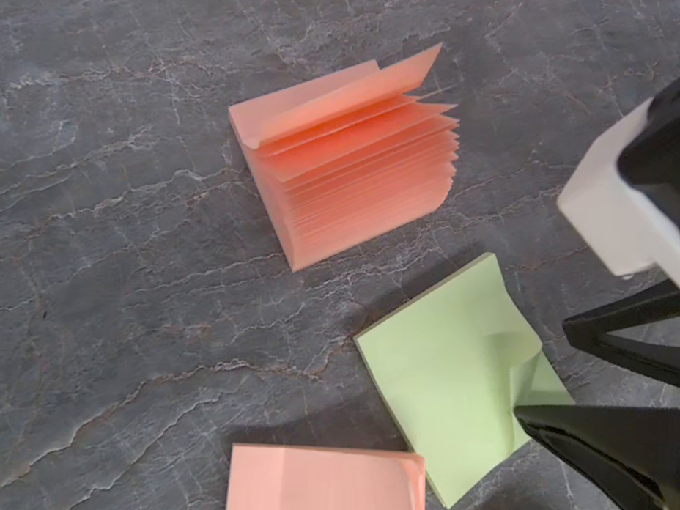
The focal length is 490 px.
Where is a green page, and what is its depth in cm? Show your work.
Position in the image: (456, 358)
Opposite edges: (395, 419), (540, 340)
Size in the image = sqrt((540 - 395)^2 + (419 - 340)^2) = 165 px
Real size: about 7.9 cm
Depth = focal length * real size / size in the image = 490 * 7.9 / 165 = 23.5 cm
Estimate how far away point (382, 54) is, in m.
0.255
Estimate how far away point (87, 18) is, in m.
0.228
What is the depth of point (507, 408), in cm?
22.5
